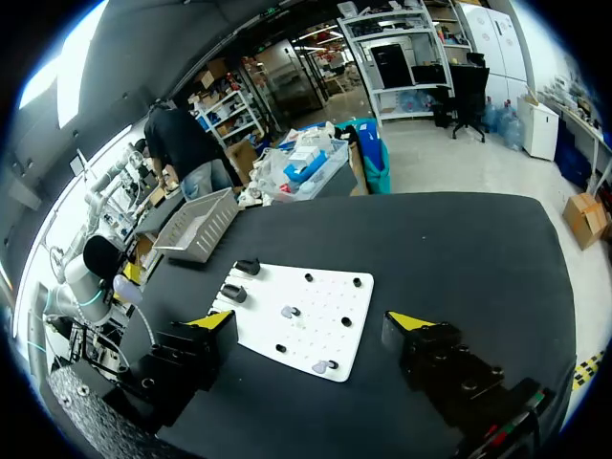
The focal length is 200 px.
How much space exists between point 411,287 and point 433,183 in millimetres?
1559

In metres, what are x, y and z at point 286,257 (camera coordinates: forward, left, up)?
(0.389, 0.046, -0.034)

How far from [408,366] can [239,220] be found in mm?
582

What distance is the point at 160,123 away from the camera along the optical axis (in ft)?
2.671

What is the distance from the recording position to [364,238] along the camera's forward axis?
0.342 m

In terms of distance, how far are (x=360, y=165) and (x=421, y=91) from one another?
2.093 m

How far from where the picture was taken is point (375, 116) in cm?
264.0

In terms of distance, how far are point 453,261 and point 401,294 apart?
3.83 inches

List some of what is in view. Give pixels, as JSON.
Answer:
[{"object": "grey perforated metal box", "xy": [196, 225]}]

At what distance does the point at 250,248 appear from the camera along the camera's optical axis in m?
0.460

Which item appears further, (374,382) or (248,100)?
(248,100)

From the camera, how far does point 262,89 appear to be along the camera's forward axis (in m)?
2.733

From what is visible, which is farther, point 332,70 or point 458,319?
point 332,70

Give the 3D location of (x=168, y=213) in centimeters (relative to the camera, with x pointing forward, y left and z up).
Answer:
(111.8, 95.8, 17.9)

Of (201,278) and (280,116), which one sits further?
(280,116)

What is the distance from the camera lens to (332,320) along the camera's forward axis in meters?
0.261

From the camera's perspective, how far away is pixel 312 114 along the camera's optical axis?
13.639 ft

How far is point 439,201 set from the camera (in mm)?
325
